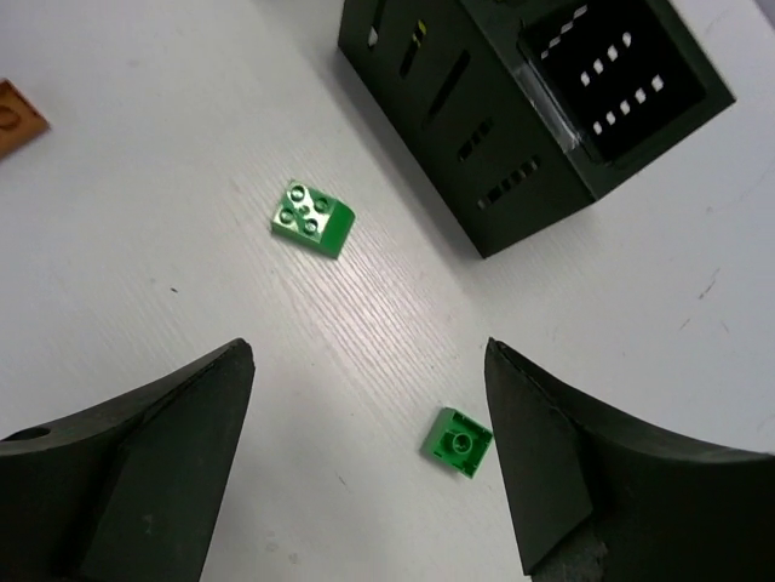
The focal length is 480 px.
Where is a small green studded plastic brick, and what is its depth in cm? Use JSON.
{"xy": [310, 217], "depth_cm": 30.0}
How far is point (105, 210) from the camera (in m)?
0.291
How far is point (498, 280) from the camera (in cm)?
34.1
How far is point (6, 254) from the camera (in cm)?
27.6
